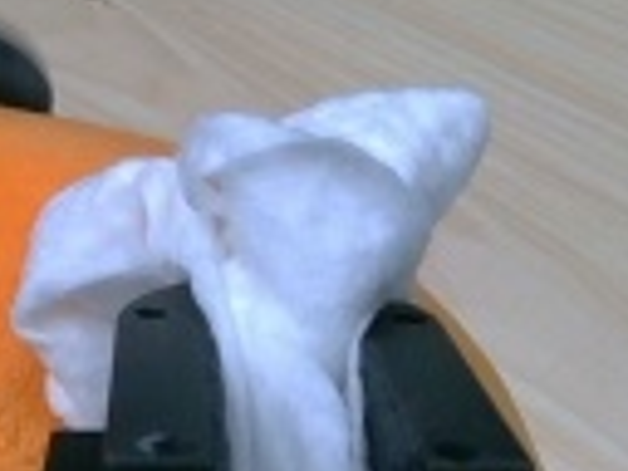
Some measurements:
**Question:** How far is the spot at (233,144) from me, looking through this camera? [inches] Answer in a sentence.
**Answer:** Its depth is about 4.0 inches.

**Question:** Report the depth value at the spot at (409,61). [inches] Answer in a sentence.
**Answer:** I'd estimate 12.9 inches.

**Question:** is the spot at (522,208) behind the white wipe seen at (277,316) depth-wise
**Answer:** Yes

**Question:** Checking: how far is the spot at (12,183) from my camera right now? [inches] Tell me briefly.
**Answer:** Estimated at 4.6 inches.

